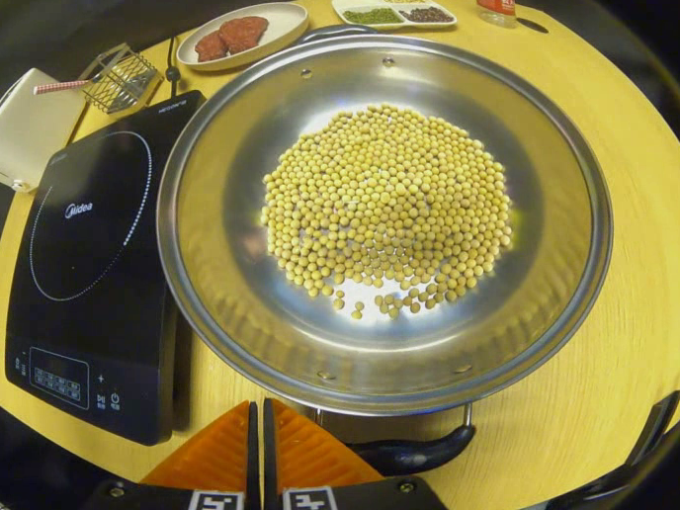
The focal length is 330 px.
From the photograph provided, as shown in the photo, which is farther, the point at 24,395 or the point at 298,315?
the point at 24,395

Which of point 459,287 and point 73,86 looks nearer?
point 459,287

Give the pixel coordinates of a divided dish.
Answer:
[394, 8]

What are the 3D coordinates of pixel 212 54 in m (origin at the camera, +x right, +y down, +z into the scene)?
(-0.153, -0.331, 0.340)

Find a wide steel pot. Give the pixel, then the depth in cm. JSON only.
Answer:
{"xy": [212, 244], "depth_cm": 19.5}

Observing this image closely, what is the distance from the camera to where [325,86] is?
226 mm

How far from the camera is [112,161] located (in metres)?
0.24

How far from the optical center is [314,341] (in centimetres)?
17.8

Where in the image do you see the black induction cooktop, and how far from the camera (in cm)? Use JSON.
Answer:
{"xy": [82, 254], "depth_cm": 21.3}

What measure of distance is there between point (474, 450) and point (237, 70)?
49.9 centimetres

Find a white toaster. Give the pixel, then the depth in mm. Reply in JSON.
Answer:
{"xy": [19, 131], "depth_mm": 247}

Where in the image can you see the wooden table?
(645, 244)

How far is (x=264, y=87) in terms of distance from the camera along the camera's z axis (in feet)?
0.69

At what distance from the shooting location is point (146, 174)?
0.745ft

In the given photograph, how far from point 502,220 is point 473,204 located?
2.4 centimetres

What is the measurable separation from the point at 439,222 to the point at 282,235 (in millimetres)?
109

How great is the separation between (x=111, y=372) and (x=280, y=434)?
165 mm

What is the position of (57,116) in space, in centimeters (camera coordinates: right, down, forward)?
(-43.9, -28.6, 32.0)

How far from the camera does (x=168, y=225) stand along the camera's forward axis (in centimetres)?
17.8

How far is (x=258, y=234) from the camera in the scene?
0.719 ft

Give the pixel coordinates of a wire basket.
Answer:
(118, 79)

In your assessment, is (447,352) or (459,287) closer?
(447,352)

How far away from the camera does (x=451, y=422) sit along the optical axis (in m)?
0.18
